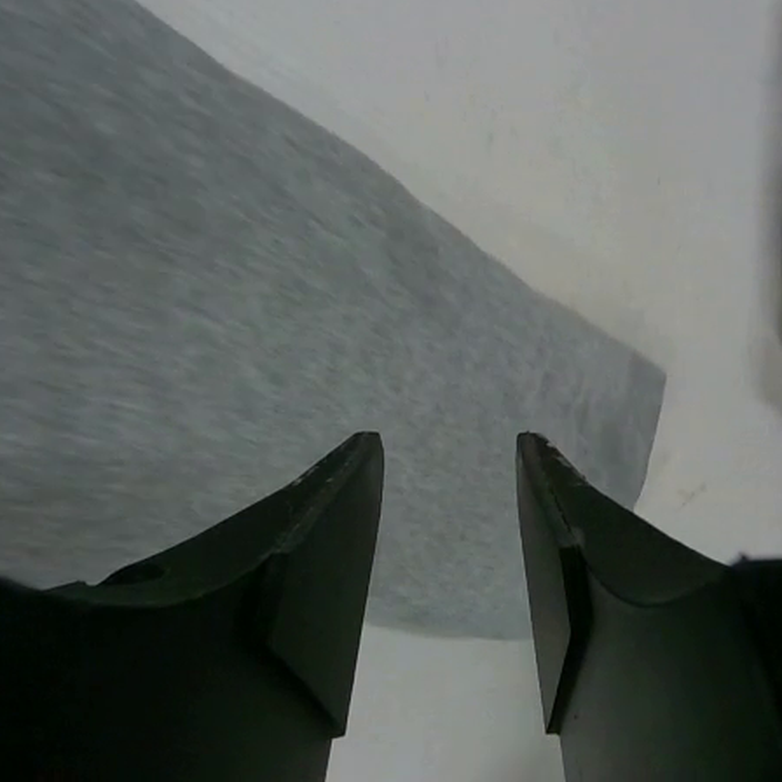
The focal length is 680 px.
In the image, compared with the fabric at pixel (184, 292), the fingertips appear lower.
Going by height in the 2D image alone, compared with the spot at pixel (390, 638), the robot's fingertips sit higher.
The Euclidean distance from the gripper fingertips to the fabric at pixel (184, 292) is 11.7 centimetres.
